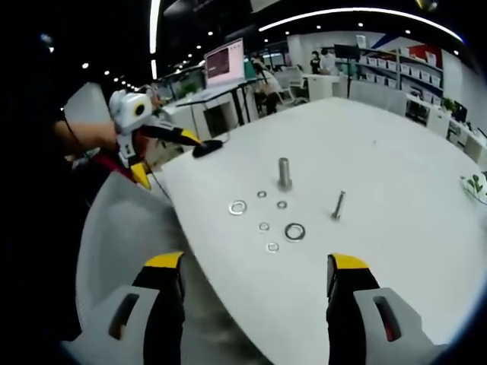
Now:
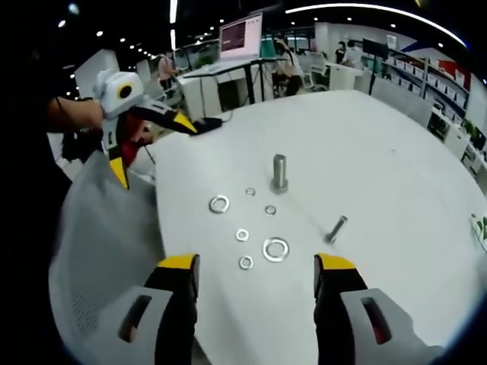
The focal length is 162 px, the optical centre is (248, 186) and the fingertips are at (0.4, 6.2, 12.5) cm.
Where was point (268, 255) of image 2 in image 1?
[289, 238]
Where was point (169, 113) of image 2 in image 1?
[176, 130]
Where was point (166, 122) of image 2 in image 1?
[174, 137]
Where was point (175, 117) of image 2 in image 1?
[182, 132]
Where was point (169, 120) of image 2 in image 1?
[177, 135]
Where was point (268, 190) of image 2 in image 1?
[276, 190]
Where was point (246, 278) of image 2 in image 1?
[275, 260]
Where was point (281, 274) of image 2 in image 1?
[302, 250]
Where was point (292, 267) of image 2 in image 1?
[309, 244]
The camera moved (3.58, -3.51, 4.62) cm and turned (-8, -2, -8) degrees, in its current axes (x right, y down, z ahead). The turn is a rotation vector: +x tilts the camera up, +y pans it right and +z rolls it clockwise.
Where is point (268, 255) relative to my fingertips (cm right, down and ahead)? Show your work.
Match in image 1: (289, 238)
Lens distortion: small
Without the rotation = (289, 238) rotated by (8, 2, 8) degrees = (288, 220)
Parallax in y = 220 − 255 = -35 px
Pixels from centre = 220 − 186 = 34 px
Depth = (focal length × move down − pixels from centre × move ahead) / parallax = (162 × (-3.51) − 34 × 4.62) / (-35) = (-568.62 − 157.08) / (-35) = -725.7 / (-35) = 20.7 cm
Right of the camera ≈ 2.8 cm
Down from the camera ≈ 9.6 cm
From the fingertips = (right, down, depth) − fingertips = (2.8, 9.6, 20.7) − (0.4, 6.2, 12.5) = (2.4, 3.4, 8.2) cm
Would the fingertips close on that exact spot? no
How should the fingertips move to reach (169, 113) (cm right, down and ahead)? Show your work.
Match in image 1: (176, 130)
Lens distortion: too large to triangulate
Depth by eye ≈ 23.4 cm
Right of the camera ≈ -13.7 cm
Down from the camera ≈ -12.5 cm
From the fingertips = (right, down, depth) − fingertips = (-13.7, -12.5, 23.4) − (0.4, 6.2, 12.5) = (-14.1, -18.7, 10.9) cm
Would the fingertips close on that exact spot? no
